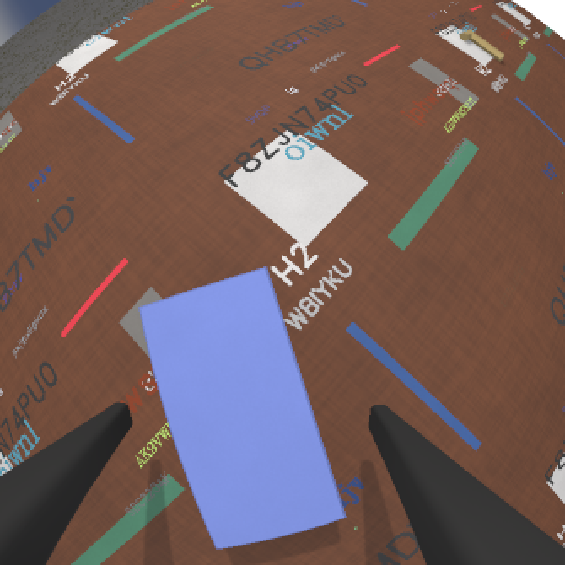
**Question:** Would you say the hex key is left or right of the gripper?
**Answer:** Right

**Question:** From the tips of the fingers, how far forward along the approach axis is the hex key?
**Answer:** 12.3 centimeters

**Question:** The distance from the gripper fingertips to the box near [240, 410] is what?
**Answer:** 0.4 centimeters

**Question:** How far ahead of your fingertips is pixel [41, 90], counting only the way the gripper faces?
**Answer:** 11.1 centimeters

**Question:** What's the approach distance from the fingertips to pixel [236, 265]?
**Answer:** 4.7 centimeters

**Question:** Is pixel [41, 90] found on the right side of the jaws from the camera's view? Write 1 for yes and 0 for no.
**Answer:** 0

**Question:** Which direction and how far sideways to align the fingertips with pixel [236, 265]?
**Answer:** Left 0.7 centimeters

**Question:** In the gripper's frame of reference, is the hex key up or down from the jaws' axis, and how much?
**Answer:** Up 24.4 centimeters

